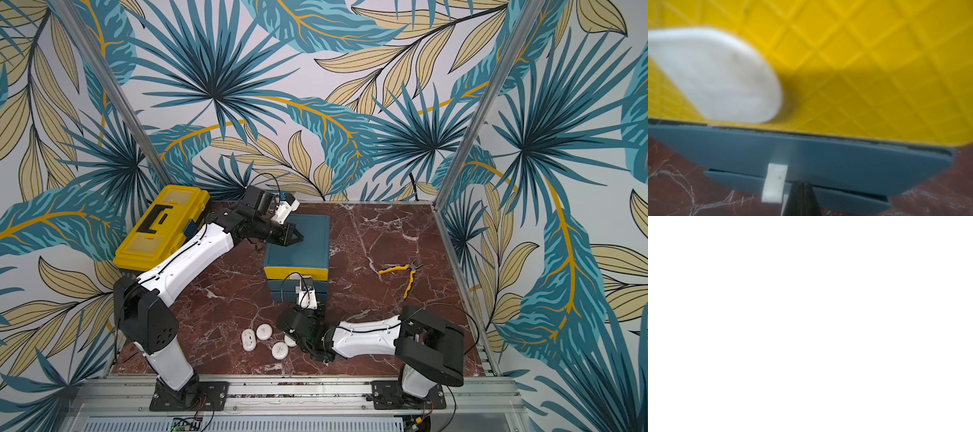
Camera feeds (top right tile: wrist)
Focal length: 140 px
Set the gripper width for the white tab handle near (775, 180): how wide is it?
Roughly 0.013m.

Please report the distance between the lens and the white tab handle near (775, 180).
Approximately 0.093m.

